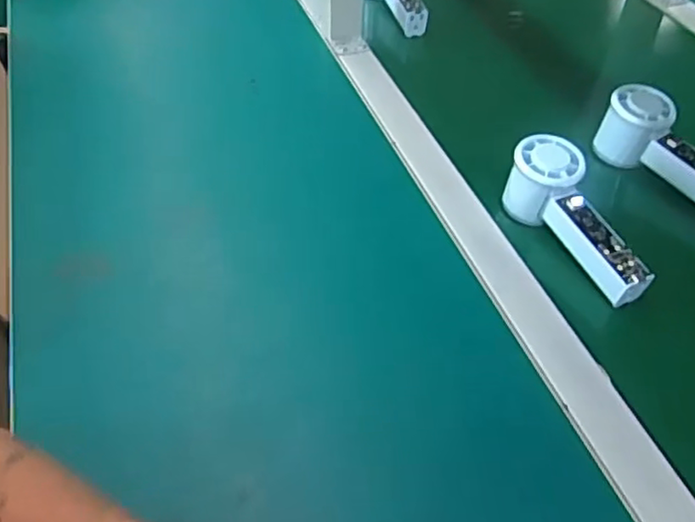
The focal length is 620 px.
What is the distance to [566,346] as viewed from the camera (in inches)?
17.77

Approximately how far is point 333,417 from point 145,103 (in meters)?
0.453

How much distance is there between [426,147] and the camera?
2.010 feet

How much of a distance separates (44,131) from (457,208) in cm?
47.5

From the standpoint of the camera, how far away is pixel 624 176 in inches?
23.29

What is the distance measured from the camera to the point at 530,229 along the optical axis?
53.9 cm

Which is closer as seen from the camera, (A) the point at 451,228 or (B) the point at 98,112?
(A) the point at 451,228

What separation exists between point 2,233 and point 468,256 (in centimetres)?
50.9

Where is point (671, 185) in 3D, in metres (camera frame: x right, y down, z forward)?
(0.291, -0.068, 0.562)

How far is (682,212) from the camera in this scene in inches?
22.22

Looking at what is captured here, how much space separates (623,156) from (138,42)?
59.0 centimetres

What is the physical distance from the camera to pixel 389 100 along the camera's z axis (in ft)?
2.175

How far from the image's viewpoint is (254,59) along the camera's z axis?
758 mm

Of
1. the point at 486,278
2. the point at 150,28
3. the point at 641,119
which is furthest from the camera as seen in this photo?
the point at 150,28

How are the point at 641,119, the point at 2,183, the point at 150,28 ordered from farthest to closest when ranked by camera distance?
the point at 150,28, the point at 2,183, the point at 641,119

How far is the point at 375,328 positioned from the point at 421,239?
88mm

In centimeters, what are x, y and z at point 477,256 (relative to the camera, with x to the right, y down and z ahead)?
(10.7, -0.4, 51.4)

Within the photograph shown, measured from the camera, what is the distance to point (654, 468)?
38.8 cm

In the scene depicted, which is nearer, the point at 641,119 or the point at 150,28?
the point at 641,119

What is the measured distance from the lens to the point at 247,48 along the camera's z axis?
2.526 ft

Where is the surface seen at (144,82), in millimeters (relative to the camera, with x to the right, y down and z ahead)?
(-247, -217, 761)

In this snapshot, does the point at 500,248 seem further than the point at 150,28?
No

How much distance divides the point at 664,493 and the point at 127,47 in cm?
74.2
